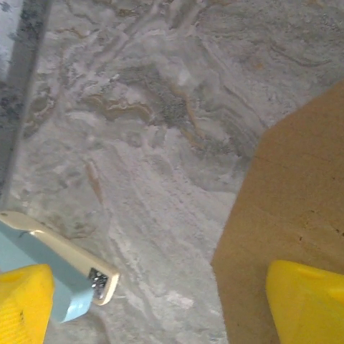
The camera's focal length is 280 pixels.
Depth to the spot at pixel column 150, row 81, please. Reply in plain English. Depth: 278 mm.
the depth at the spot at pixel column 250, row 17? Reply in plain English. The spot at pixel column 250, row 17 sits about 249 mm away.
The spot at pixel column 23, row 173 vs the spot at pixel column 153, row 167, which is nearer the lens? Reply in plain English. The spot at pixel column 153, row 167 is nearer.
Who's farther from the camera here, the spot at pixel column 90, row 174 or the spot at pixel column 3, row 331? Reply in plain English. My answer is the spot at pixel column 90, row 174.
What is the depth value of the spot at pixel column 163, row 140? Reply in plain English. That's 273 mm.
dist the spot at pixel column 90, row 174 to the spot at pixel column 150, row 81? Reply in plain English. It comes to 115 mm.
